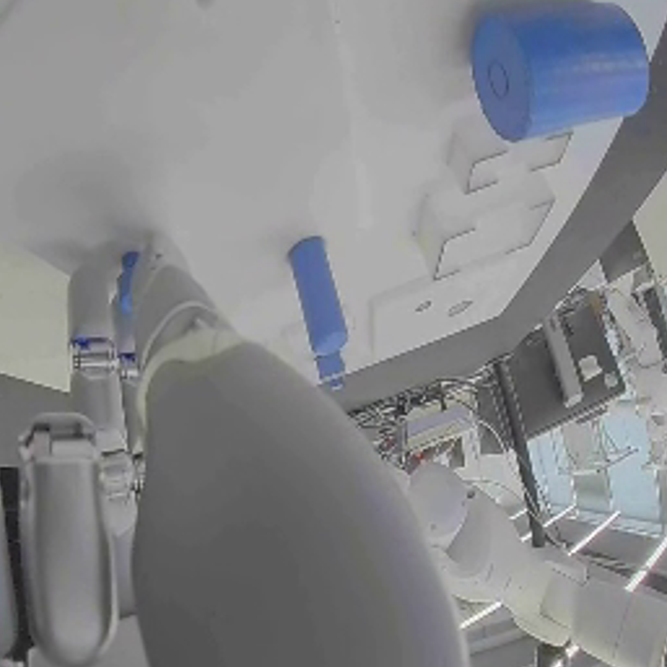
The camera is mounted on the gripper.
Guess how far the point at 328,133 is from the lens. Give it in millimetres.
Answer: About 116 mm
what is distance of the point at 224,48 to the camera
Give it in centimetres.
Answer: About 8.0 cm
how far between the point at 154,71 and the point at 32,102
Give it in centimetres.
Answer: About 3.4 cm
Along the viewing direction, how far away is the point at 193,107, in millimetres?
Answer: About 89 mm
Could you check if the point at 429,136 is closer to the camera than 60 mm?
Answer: Nope
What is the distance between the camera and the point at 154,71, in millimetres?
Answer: About 75 mm
